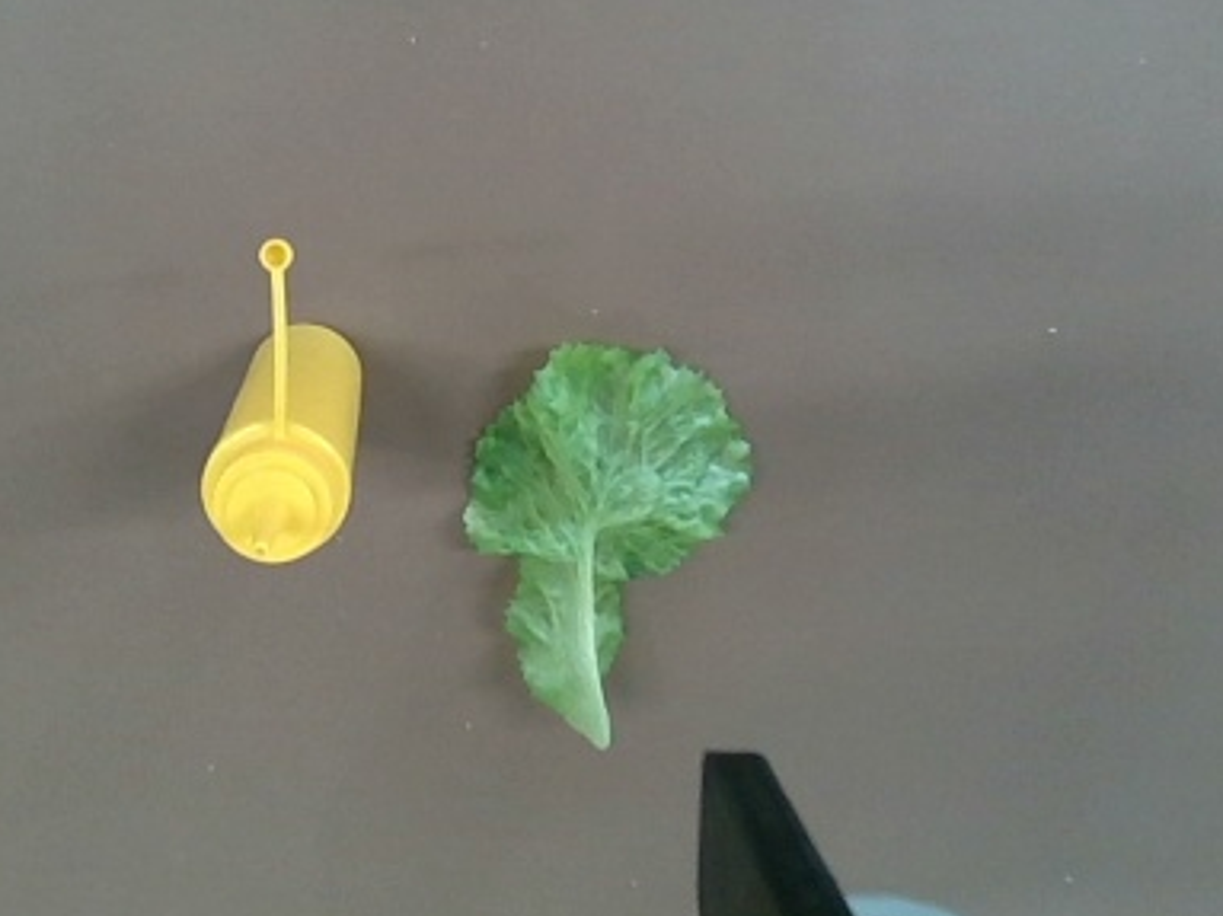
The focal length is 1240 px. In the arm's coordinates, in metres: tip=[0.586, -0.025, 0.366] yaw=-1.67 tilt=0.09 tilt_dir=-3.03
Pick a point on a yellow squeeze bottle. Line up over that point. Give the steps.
Yellow squeeze bottle: pixel (279, 470)
Spot straight below the gripper: (381, 298)
Offset right in the image: about -0.031 m
Offset up in the image: about -0.027 m
Image right, in the arm's axes = (cos(yaw), sin(yaw)) = (cos(-1.67), sin(-1.67)) = (-0.099, -0.995)
Image up, in the arm's axes = (-sin(yaw), cos(yaw)) = (0.995, -0.099)
Move = offset right * image right + offset up * image up = -0.031 * (-0.099, -0.995) + (-0.027) * (0.995, -0.099) = (-0.024, 0.034) m
New position = tip + move = (0.586, -0.025) + (-0.024, 0.034) = (0.562, 0.009) m
Length of the move = sqrt((-0.024)^2 + 0.034^2) = 0.042 m
Lined up to begin with (within 0.02 m)? 0.042 >= 0.02, so no
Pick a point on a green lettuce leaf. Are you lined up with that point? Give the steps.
Green lettuce leaf: pixel (611, 467)
Spot straight below the gripper: (381, 298)
Offset right in the image: about 0.096 m
Offset up in the image: about -0.073 m
Image right, in the arm's axes = (cos(yaw), sin(yaw)) = (cos(-1.67), sin(-1.67)) = (-0.099, -0.995)
Image up, in the arm's axes = (-sin(yaw), cos(yaw)) = (0.995, -0.099)
Move = offset right * image right + offset up * image up = 0.096 * (-0.099, -0.995) + (-0.073) * (0.995, -0.099) = (-0.082, -0.088) m
New position = tip + move = (0.586, -0.025) + (-0.082, -0.088) = (0.504, -0.113) m
Length of the move = sqrt((-0.082)^2 + (-0.088)^2) = 0.120 m
Lined up (within 0.02 m)? 0.120 >= 0.02, so no
